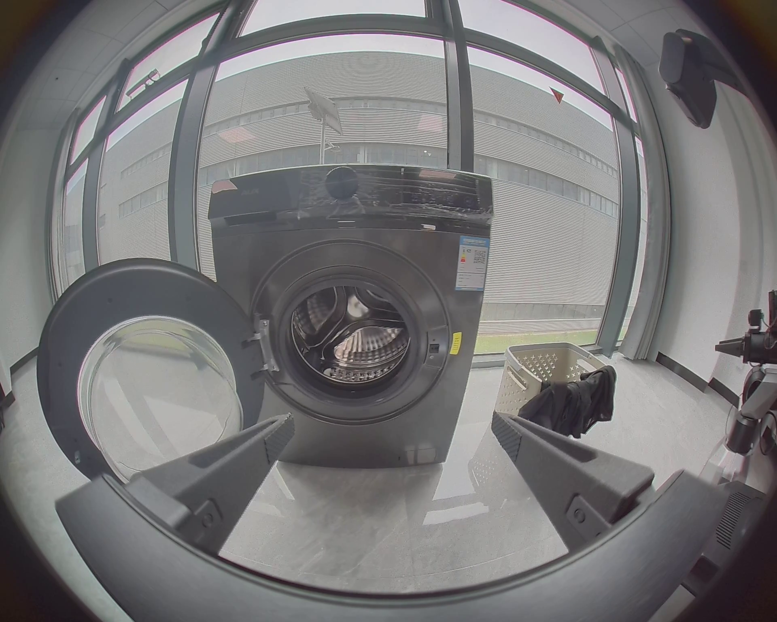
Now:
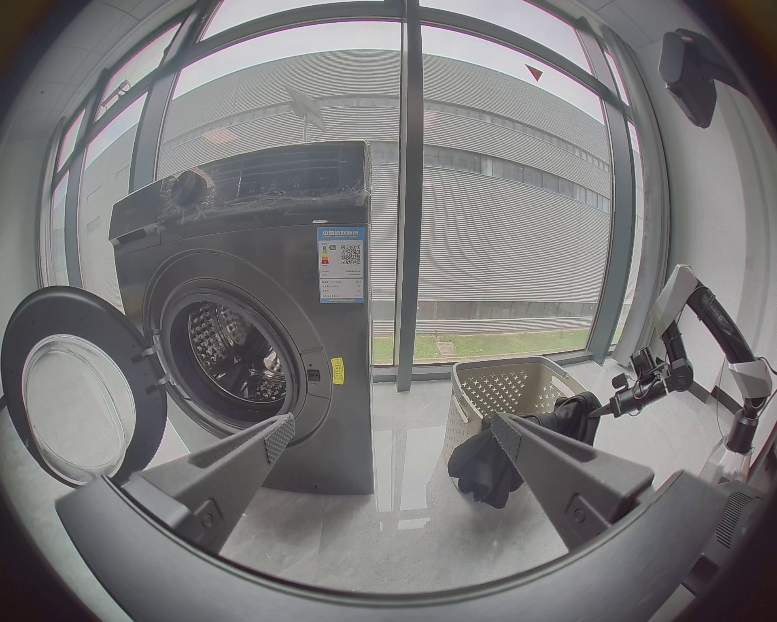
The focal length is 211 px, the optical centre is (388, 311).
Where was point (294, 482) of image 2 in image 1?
[379, 457]
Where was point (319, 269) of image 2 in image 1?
[458, 265]
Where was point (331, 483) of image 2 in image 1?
[414, 453]
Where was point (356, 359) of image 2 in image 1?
[471, 333]
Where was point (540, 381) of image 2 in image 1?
[568, 363]
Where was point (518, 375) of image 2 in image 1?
[551, 358]
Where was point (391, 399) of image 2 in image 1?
hidden
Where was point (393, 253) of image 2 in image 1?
hidden
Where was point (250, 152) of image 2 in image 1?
[406, 167]
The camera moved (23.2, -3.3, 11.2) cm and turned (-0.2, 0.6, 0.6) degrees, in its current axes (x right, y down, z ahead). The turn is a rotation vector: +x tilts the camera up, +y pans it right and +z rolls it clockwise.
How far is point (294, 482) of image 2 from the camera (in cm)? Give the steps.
Match in image 1: (379, 457)
Lens distortion: too large to triangulate
Estimated depth: about 45.8 cm
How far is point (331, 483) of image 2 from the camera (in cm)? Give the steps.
Match in image 1: (414, 453)
Lens distortion: too large to triangulate
Estimated depth: about 46.4 cm
